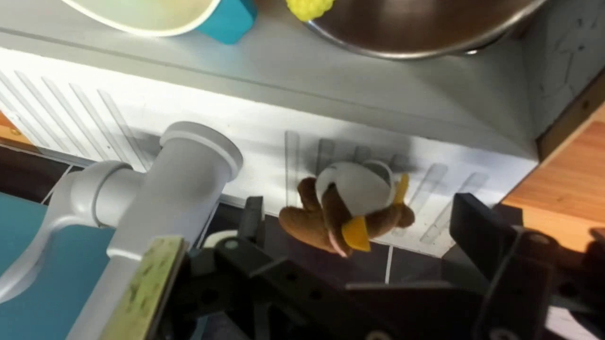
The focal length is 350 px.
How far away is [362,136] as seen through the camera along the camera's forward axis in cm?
16.6

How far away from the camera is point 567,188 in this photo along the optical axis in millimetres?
151

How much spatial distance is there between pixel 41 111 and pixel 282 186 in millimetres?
170

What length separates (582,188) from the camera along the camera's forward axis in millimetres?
148

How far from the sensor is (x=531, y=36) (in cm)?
17.1

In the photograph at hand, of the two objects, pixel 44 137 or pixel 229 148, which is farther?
pixel 44 137

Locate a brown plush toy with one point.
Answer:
[303,222]

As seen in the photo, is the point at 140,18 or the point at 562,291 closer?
the point at 562,291

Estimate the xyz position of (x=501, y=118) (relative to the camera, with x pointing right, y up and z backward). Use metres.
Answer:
(0.092, 0.024, -0.160)

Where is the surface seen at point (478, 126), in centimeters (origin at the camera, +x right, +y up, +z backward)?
(8.1, 2.0, -15.9)

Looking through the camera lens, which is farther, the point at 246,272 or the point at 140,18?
the point at 140,18

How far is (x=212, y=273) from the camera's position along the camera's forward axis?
4.06 inches

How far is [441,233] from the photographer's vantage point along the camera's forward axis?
0.691 feet

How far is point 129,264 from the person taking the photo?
161 mm

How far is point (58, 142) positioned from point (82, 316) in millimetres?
165

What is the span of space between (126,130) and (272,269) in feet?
0.570

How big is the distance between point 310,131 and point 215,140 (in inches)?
2.22

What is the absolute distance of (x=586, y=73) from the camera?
0.396 feet
